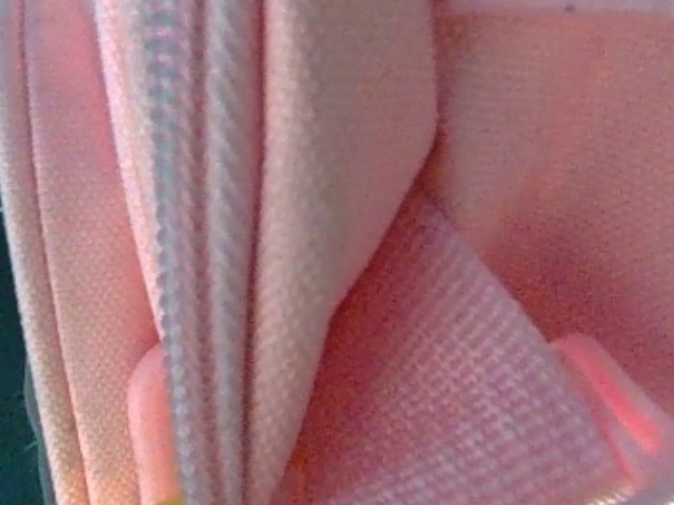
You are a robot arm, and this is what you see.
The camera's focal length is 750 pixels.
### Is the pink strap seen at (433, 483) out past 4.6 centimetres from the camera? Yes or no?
yes

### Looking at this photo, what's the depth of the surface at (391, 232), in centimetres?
7.5 centimetres

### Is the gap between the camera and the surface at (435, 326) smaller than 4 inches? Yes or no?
yes

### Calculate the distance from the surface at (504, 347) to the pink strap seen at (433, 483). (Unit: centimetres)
1.3 centimetres

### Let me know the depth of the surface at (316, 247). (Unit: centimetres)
6.5 centimetres

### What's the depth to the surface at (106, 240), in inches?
4.4 inches

